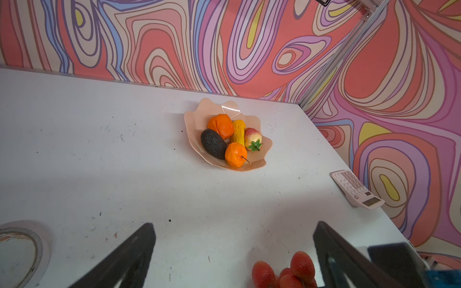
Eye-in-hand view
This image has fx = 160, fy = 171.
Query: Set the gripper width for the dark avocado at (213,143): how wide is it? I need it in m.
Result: Close to 0.05 meters.
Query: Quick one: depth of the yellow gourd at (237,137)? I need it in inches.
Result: 18 inches or so.
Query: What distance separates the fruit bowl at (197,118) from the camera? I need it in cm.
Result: Approximately 46 centimeters.
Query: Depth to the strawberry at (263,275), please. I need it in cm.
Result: Roughly 27 centimeters from the viewpoint.
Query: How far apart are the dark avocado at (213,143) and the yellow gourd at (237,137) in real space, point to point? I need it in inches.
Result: Approximately 3 inches.
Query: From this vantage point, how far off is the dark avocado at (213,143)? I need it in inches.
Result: I'd estimate 16 inches.
